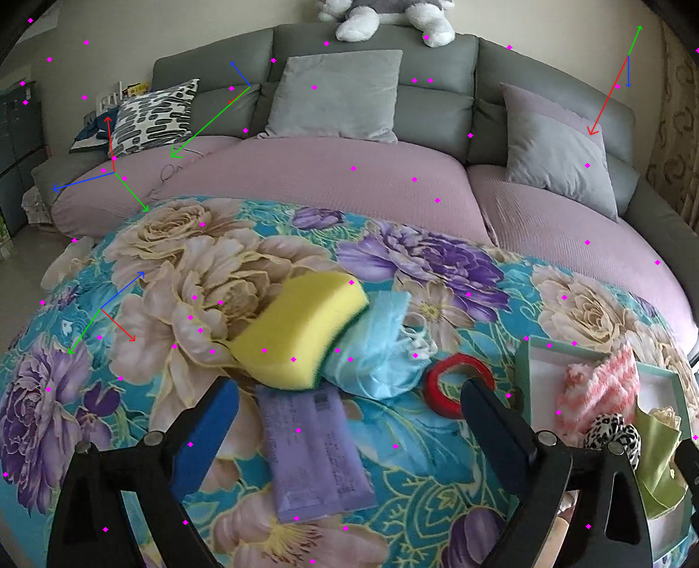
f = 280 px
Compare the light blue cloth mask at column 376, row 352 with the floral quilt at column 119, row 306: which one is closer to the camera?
It's the light blue cloth mask.
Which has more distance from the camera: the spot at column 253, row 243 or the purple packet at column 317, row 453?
That would be the spot at column 253, row 243.
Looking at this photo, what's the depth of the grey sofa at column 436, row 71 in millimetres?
The camera is 730 millimeters from the grey sofa at column 436, row 71.
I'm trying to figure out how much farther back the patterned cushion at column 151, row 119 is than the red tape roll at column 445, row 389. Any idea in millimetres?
My estimate is 552 millimeters.
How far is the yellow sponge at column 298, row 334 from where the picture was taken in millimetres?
It's about 176 millimeters away.
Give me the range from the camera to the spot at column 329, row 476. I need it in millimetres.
144 millimeters or so.
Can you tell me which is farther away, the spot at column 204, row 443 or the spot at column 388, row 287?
The more distant is the spot at column 388, row 287.
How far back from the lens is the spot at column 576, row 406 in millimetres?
Looks like 151 millimeters.
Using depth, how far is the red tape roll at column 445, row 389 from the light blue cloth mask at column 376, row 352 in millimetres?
Just about 72 millimeters.
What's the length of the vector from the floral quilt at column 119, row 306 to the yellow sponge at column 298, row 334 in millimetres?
They're about 230 millimeters apart.
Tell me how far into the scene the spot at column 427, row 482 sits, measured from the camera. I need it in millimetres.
Roughly 150 millimeters.
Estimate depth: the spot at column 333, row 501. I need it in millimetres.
135 millimeters, roughly.
